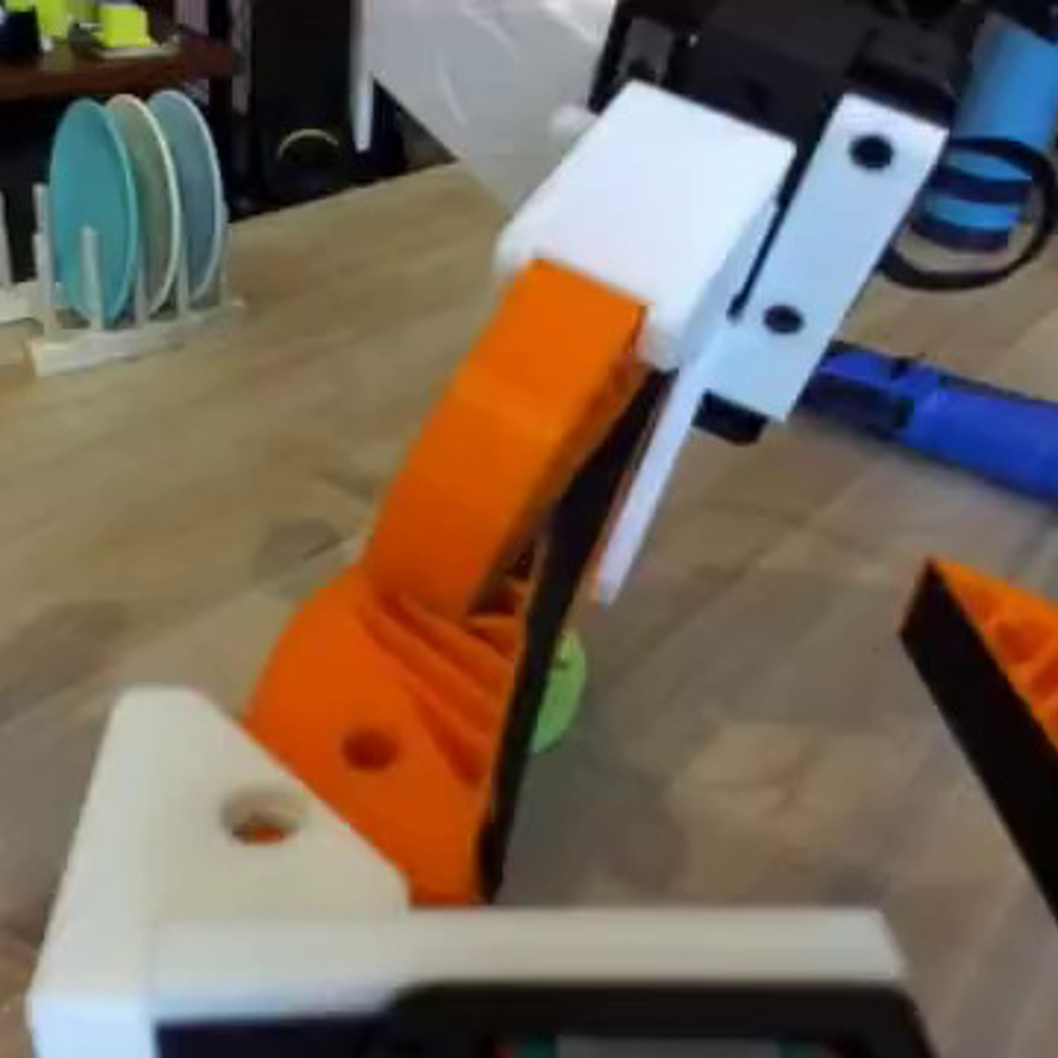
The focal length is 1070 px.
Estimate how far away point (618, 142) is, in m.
0.179
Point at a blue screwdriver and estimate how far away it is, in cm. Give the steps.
Location: (1024, 442)
Edge pixels: (981, 473), (1008, 392)
Size in the image = sqrt((1008 - 981)^2 + (473 - 392)^2) = 85 px
Real size: about 4.2 cm
Depth = focal length * real size / size in the image = 1070 * 4.2 / 85 = 52.9 cm
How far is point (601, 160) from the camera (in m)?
0.177
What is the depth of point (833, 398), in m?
0.575
